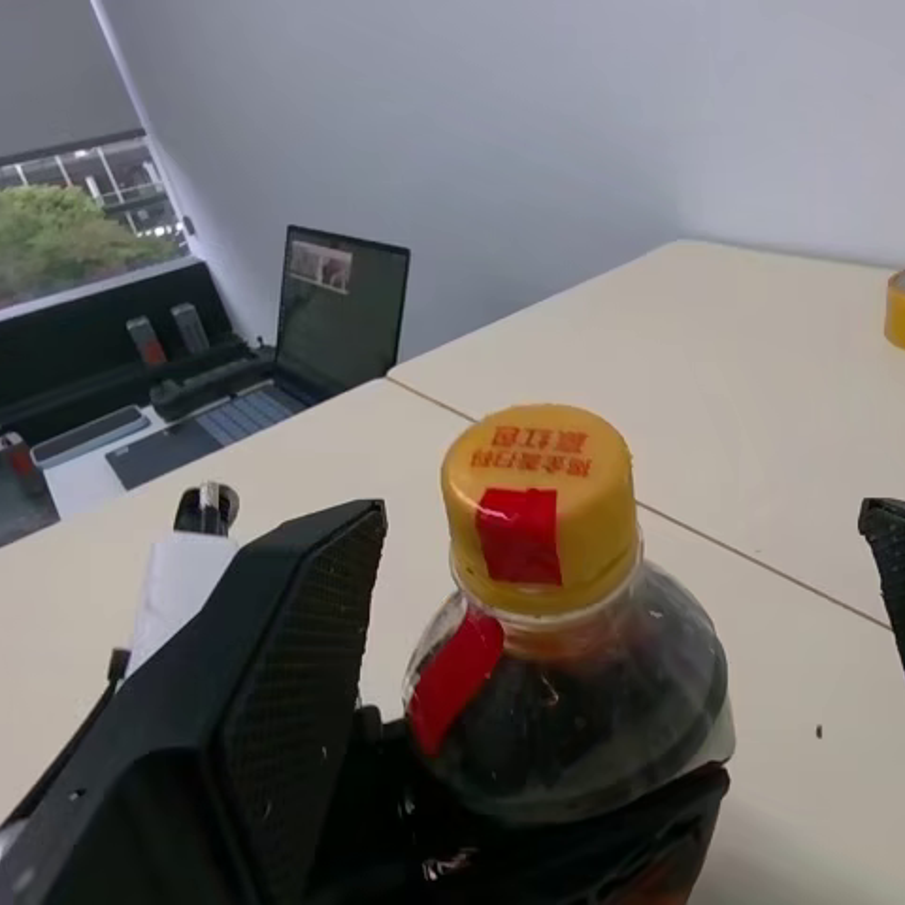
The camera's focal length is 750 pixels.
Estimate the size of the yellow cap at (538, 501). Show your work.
True size ≈ 2.8 cm
Endpoints: (529, 407), (550, 613)
Apparent size = √((550 − 529)² + (613 − 407)²) = 207 px
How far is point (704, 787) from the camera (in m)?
0.120
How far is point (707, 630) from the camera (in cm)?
12.7
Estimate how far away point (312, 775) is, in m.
0.074
